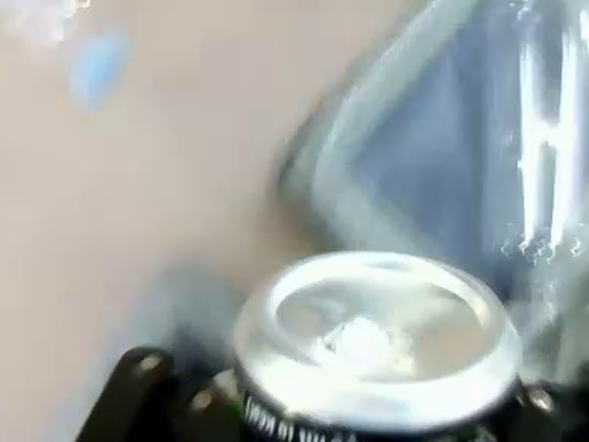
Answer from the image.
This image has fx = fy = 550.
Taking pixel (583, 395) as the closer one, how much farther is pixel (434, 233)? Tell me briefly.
About 0.200 m further away.
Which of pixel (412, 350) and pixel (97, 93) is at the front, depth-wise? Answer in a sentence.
Pixel (412, 350) is closer.
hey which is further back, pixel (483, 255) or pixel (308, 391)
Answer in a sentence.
Pixel (483, 255) is further away.
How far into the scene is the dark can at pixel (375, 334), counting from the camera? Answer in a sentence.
The dark can at pixel (375, 334) sits about 0.113 m away.
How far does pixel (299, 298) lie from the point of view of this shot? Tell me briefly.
Looks like 0.125 m.
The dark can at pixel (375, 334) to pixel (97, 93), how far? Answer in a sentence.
It's about 0.218 m.
